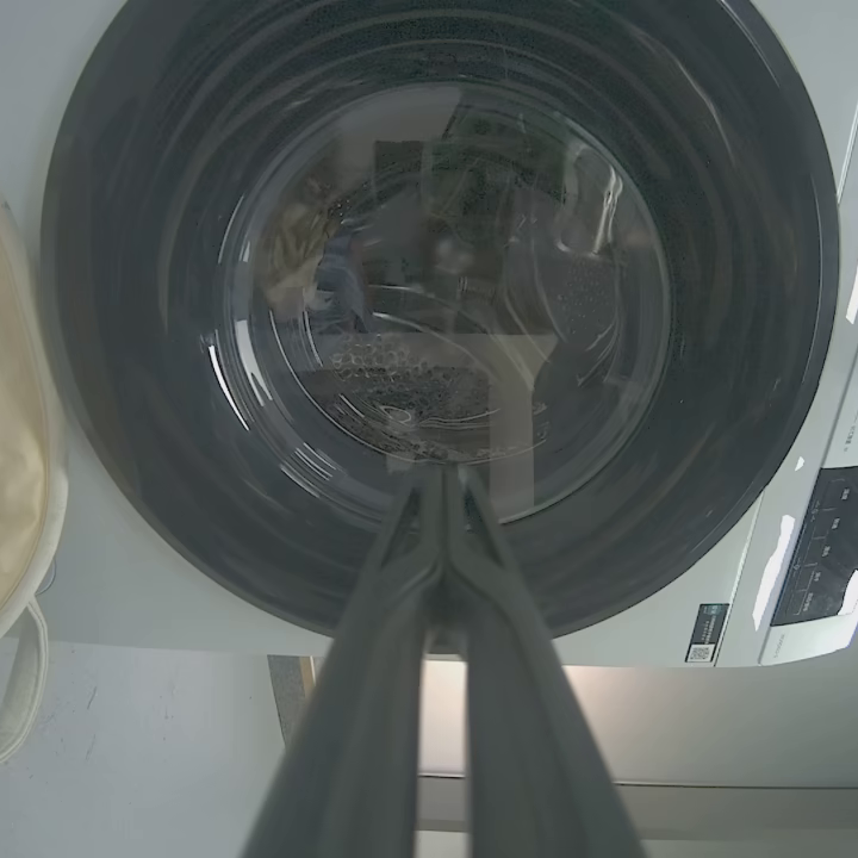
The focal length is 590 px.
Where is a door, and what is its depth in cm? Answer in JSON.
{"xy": [173, 298], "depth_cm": 37.3}
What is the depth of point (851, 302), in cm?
39.8
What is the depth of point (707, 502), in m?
0.406
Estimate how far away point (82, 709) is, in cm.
78.6
